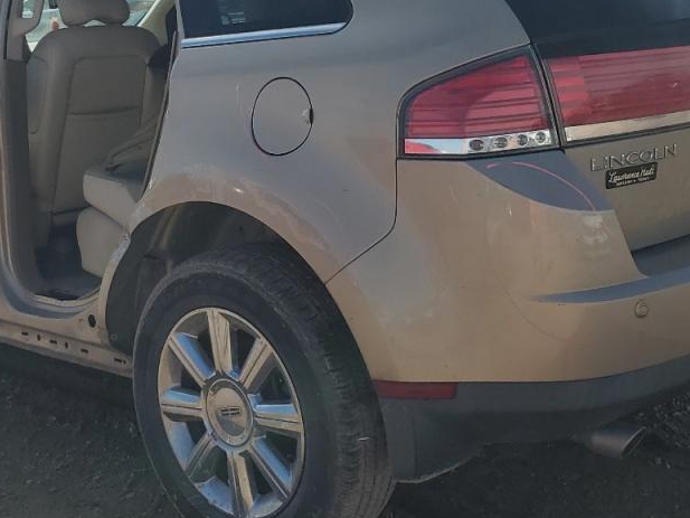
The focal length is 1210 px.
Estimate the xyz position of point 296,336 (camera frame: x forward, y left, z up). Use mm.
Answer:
(2919, 117, -185)

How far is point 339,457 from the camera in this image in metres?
2.92

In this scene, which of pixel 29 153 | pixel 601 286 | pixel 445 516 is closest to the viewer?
pixel 601 286

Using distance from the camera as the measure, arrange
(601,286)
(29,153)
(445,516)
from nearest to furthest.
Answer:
(601,286)
(445,516)
(29,153)

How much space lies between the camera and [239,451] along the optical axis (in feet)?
10.5

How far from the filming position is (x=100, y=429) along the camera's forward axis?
4.28 m

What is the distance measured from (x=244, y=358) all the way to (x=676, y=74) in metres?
1.29

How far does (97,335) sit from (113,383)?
44.7 inches

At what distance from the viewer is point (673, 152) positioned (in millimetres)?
2920

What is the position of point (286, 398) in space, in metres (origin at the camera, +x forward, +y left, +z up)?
(3.07, 0.15, -0.35)

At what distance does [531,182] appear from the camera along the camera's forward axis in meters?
2.63

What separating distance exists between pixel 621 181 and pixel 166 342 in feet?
4.22

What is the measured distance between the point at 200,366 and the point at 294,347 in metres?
0.39

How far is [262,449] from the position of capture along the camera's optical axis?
10.3 feet

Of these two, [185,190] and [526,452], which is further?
[526,452]

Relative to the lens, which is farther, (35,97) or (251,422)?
(35,97)

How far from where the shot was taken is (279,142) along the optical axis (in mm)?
2928

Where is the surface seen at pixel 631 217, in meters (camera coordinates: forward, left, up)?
(2.83, -0.66, 0.10)

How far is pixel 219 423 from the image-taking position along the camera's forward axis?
322 centimetres

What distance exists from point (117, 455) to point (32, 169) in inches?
42.4

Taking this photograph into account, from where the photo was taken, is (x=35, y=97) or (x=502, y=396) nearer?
(x=502, y=396)

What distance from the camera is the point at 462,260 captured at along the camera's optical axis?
105 inches

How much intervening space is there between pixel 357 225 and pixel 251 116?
0.44m
